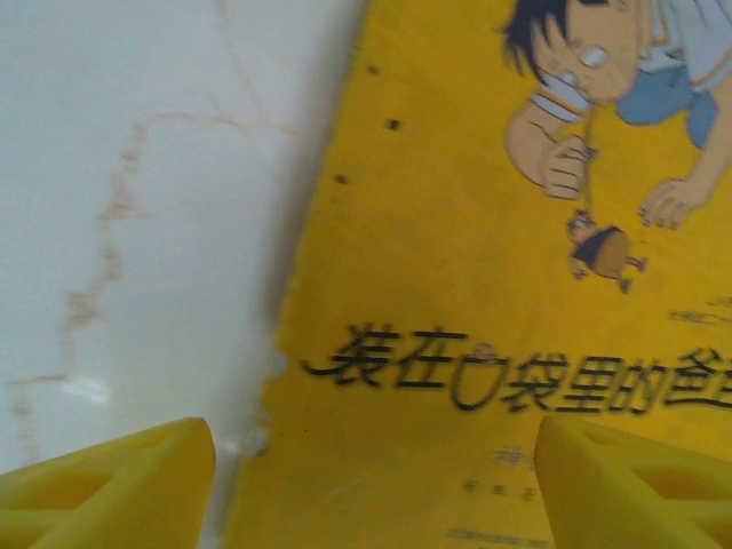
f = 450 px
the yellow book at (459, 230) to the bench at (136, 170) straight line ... 7.1 centimetres
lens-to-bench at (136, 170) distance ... 9.4 centimetres
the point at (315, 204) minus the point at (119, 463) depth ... 2.3 centimetres
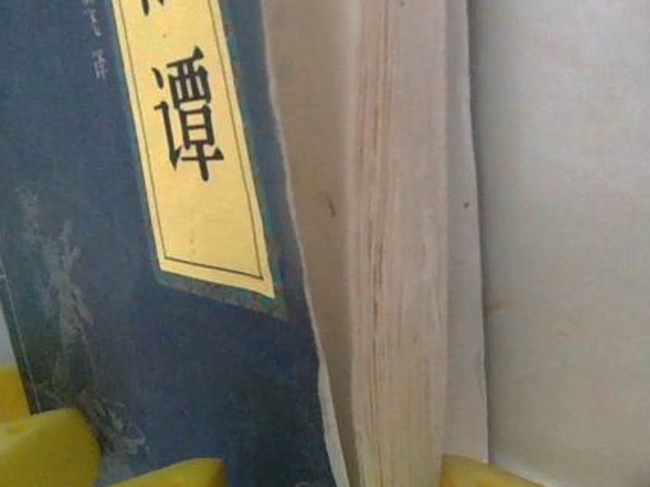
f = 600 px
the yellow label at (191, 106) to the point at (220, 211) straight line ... 1.5 centimetres
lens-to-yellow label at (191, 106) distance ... 8.5 centimetres
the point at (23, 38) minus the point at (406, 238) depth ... 3.7 centimetres
